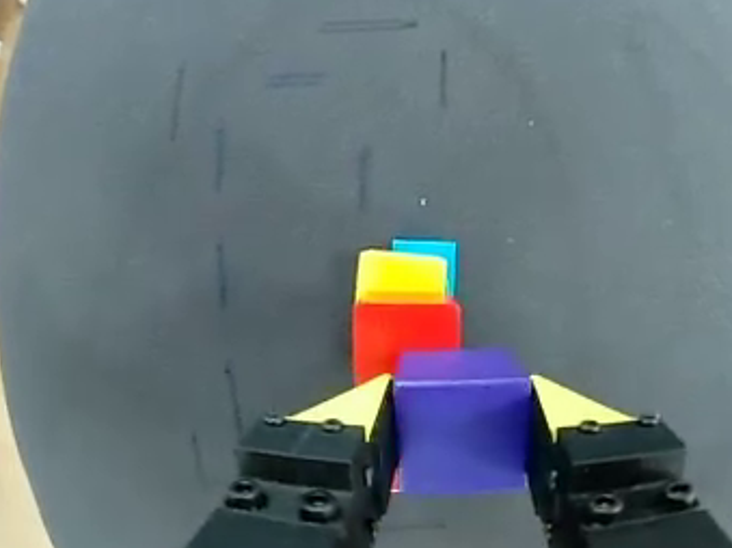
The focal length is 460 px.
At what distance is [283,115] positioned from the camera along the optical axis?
0.799 feet

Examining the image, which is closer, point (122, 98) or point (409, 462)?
point (409, 462)

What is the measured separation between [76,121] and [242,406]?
0.702ft

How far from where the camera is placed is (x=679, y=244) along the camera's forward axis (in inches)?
9.15

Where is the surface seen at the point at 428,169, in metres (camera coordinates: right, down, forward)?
(0.033, -0.057, 0.240)

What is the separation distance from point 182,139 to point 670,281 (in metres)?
0.309

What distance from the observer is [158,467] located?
0.864 ft

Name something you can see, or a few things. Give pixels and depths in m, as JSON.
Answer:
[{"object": "red cubes", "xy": [407, 333], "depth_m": 0.136}, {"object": "purple cube", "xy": [461, 428], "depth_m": 0.102}]

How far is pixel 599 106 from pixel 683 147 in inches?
2.60

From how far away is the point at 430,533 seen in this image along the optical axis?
255 mm

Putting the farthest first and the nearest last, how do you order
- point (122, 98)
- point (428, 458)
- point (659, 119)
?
point (122, 98)
point (659, 119)
point (428, 458)

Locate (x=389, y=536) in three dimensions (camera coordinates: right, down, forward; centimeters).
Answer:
(0.7, 16.8, 25.7)

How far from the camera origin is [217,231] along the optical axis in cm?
25.0

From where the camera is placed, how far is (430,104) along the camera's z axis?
23.8 centimetres

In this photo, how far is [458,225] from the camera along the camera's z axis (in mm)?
241

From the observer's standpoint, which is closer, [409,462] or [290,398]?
[409,462]

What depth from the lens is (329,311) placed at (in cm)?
24.9

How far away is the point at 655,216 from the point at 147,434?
350 millimetres
